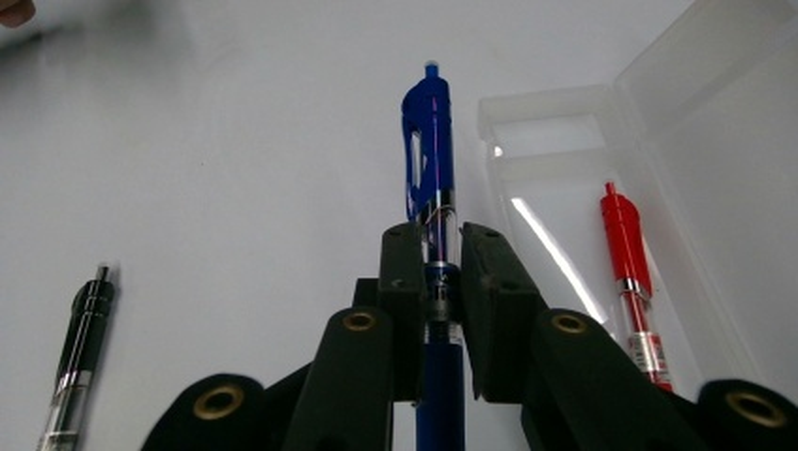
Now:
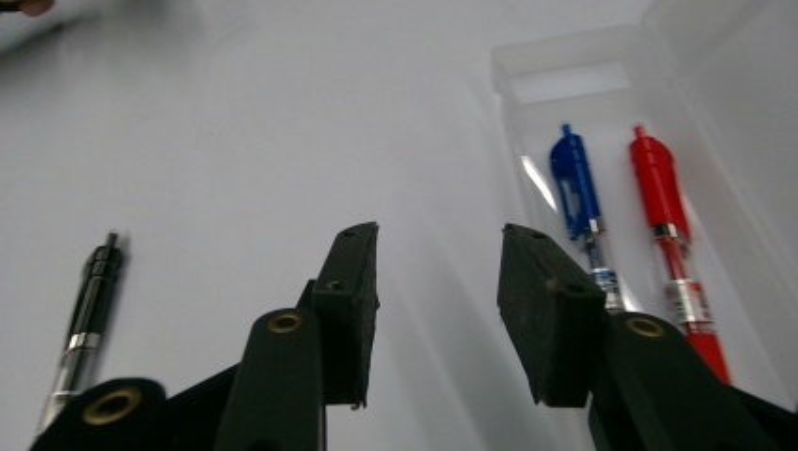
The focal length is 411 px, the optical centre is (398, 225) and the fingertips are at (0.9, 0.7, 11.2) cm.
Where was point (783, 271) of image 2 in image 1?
[727, 327]
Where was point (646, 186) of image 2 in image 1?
[615, 242]
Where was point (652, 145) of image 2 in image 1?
[621, 202]
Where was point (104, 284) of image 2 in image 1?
[95, 320]
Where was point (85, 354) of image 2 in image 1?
[77, 392]
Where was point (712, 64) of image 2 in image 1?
[674, 135]
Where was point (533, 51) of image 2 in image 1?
[517, 104]
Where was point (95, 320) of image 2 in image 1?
[86, 357]
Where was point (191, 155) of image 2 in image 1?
[181, 184]
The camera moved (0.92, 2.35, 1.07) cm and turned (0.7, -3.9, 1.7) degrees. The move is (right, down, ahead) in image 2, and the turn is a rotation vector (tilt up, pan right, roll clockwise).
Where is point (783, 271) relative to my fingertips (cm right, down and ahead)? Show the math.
Match in image 1: (727, 327)
Lens distortion: small
Without the rotation = (727, 327) rotated by (-0.7, 3.9, -1.7) degrees = (780, 328)
Parallax in y = 328 − 271 = 57 px
Pixels from centre = 328 − 225 = 103 px
Depth = (focal length × move down − pixels from centre × move ahead) ÷ parallax = (411 × 2.35 − 103 × 1.07) ÷ 57 = (965.85 − 110.21) ÷ 57 = 855.64 ÷ 57 = 15.0 cm
Right of the camera ≈ 14.2 cm
Down from the camera ≈ 1.7 cm
Offset = (right, down, depth) − fingertips = (14.2, 1.7, 15.0) − (0.9, 0.7, 11.2) = (13.3, 1.0, 3.8) cm
Would the fingertips close on that exact spot? no
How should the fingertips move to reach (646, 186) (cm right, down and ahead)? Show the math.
Match in image 1: (615, 242)
Lens distortion: small
Without the rotation = (615, 242) rotated by (-0.7, 3.9, -1.7) degrees = (653, 241)
Parallax in y = 241 − 186 = 55 px
Pixels from centre = 241 − 225 = 16 px
Depth = (focal length × move down − pixels from centre × move ahead) ÷ parallax = (411 × 2.35 − 16 × 1.07) ÷ 55 = (965.85 − 17.12) ÷ 55 = 948.73 ÷ 55 = 17.2 cm
Right of the camera ≈ 10.5 cm
Down from the camera ≈ -1.6 cm
Offset = (right, down, depth) − fingertips = (10.5, -1.6, 17.2) − (0.9, 0.7, 11.2) = (9.6, -2.3, 6.0) cm
Would the fingertips close on that exact spot? no
